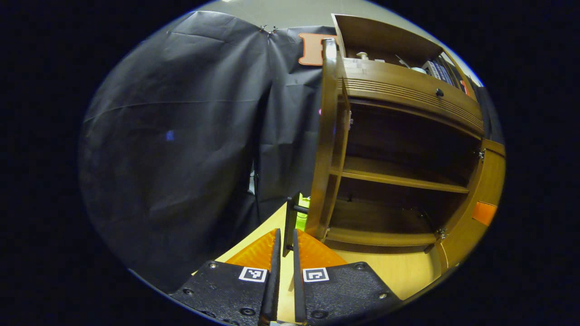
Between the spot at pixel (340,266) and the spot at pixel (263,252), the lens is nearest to the spot at pixel (340,266).
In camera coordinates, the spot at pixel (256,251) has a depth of 7.5 cm.
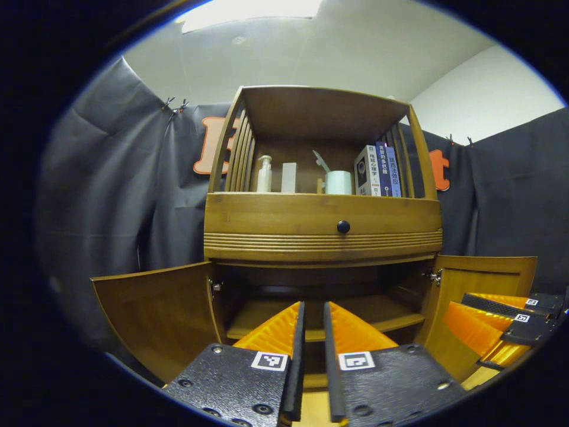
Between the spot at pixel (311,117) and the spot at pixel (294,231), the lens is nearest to the spot at pixel (294,231).
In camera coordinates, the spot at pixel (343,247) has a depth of 30.7 cm.
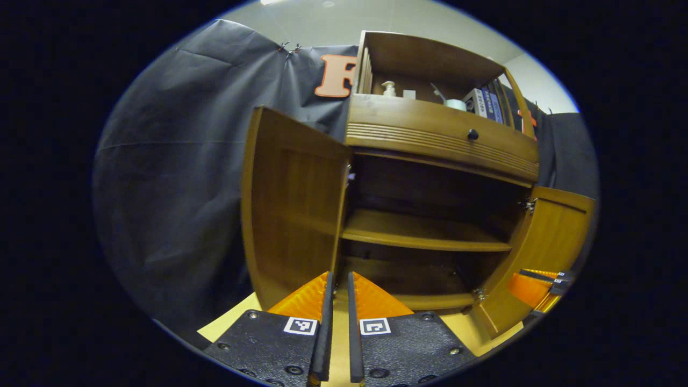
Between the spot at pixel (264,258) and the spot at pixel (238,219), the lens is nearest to the spot at pixel (264,258).
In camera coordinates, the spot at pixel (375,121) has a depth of 30.4 cm.
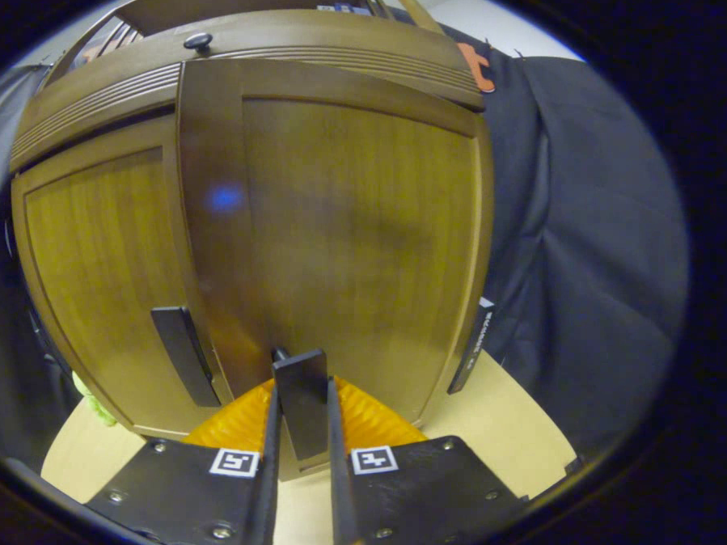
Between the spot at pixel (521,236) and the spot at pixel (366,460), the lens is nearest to the spot at pixel (366,460).
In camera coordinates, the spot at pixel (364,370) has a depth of 18.3 cm.
